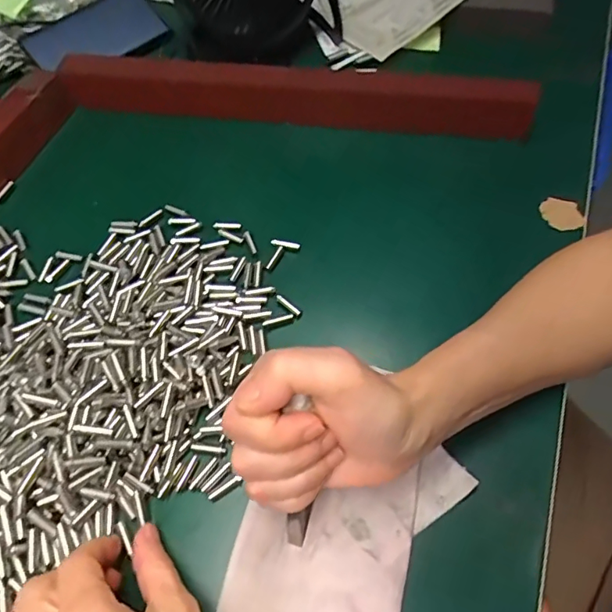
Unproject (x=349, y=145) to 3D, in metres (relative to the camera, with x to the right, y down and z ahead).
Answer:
(0.039, -0.142, 0.429)

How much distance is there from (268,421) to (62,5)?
48.5cm

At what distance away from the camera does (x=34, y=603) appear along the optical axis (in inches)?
8.54

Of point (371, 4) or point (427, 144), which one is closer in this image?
point (427, 144)

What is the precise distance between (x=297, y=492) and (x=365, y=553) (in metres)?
0.06

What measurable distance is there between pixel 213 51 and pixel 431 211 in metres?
0.25

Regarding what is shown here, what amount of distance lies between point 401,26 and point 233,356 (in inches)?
14.13

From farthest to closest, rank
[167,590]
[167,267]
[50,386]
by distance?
[167,267] > [50,386] > [167,590]

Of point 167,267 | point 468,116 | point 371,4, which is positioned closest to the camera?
point 167,267

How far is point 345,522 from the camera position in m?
0.26

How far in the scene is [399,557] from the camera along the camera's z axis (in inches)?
9.90

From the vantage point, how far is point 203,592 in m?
0.26

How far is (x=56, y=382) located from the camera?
0.29 metres

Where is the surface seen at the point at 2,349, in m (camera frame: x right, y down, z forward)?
(-0.198, 0.028, 0.315)

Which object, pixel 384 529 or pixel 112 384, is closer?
pixel 384 529

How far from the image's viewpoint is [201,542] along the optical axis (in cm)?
26.5

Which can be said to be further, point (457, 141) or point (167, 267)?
point (457, 141)

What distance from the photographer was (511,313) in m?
0.26

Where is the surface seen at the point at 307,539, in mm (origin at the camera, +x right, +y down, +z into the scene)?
(1, 123, 259)

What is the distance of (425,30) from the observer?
0.44m

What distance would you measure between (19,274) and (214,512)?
227mm

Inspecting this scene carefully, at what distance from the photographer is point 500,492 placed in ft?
0.88

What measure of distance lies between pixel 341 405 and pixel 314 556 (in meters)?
0.10
